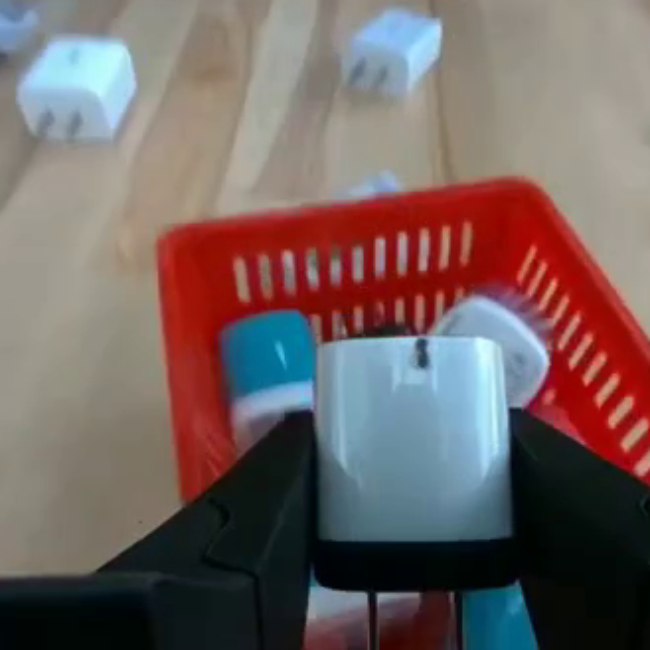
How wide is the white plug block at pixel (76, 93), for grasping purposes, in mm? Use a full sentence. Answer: Measured across, the white plug block at pixel (76, 93) comes to 49 mm.
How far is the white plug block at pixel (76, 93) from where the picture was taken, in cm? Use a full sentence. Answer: From the lens, the white plug block at pixel (76, 93) is about 27.9 cm away.
